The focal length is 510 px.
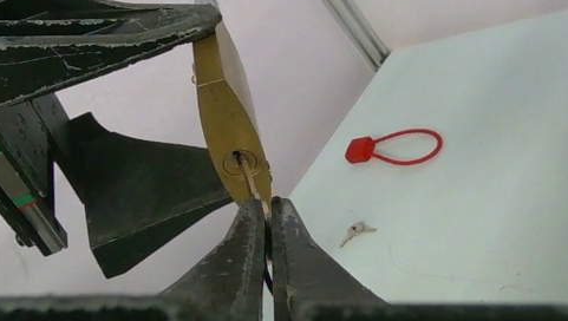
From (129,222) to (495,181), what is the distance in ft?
1.325

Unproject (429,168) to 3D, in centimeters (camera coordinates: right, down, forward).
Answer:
(16.5, 0.9, 58.3)

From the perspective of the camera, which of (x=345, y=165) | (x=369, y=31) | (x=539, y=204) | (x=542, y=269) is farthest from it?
(x=369, y=31)

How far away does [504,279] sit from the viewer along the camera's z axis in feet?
1.383

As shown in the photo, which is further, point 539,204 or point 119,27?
point 539,204

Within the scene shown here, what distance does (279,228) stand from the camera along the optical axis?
0.117 meters

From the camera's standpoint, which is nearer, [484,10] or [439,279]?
[439,279]

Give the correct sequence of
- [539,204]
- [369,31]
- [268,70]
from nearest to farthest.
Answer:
[539,204] < [268,70] < [369,31]

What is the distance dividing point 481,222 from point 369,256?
0.122 metres

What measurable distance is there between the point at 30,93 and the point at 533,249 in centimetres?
40.2

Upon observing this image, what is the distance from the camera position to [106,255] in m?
0.203

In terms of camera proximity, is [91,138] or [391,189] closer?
[91,138]

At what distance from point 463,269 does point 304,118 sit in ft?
1.432

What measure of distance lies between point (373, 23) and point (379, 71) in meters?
0.088

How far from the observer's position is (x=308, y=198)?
0.699 m

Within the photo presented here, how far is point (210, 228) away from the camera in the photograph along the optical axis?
0.737 meters

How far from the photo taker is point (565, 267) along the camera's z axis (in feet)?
1.294

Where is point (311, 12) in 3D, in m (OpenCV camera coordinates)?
(0.045, -0.247, 0.845)

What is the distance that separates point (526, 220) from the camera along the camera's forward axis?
448mm

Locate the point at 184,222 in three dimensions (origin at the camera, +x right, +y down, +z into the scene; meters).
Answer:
(-0.040, 0.025, 0.206)

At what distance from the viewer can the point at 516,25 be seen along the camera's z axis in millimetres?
676

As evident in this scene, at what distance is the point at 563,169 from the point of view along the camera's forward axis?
0.461 m
